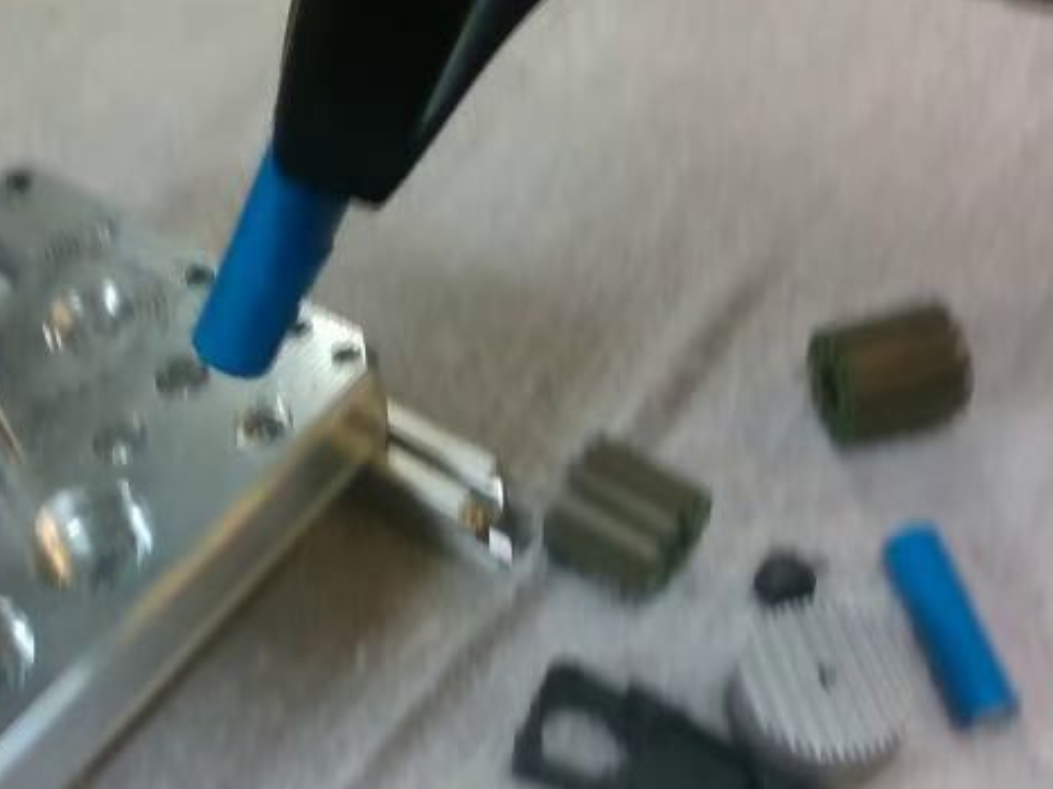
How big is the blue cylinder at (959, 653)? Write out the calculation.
Physical span: about 6.3 cm
Opposite edges: (901, 533), (991, 720)
Span in pixels = sqrt((991 - 901)^2 + (720 - 533)^2) = 208 px
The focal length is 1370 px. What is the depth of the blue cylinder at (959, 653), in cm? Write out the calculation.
Distance = focal length * physical span / span in pixels = 1370 * 6.3 / 208 = 41.5 cm
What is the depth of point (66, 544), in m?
0.41
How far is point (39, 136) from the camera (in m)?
0.60
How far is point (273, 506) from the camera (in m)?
0.43
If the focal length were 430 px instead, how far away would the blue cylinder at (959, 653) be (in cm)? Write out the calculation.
Distance = focal length * physical span / span in pixels = 430 * 6.3 / 208 = 13.0 cm
